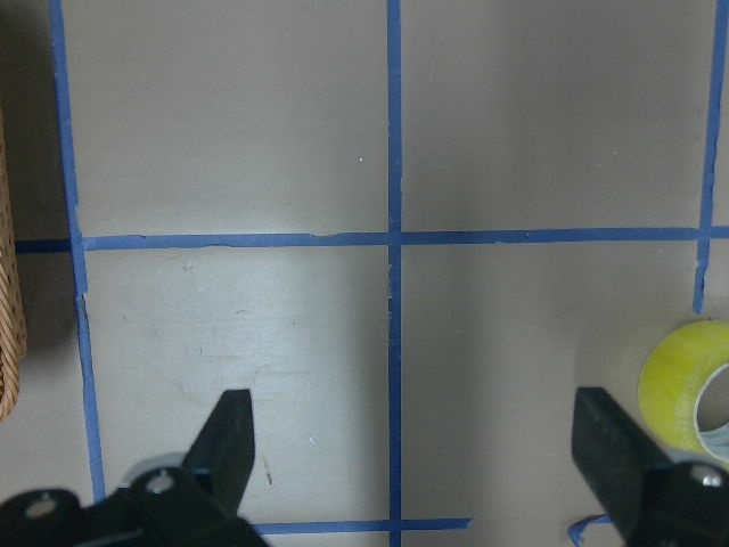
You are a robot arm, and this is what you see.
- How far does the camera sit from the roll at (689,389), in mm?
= 379
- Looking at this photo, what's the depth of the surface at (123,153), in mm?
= 388
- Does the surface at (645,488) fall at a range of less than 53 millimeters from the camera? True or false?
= false
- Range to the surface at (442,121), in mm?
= 391
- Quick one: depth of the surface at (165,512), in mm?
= 90
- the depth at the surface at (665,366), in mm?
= 402
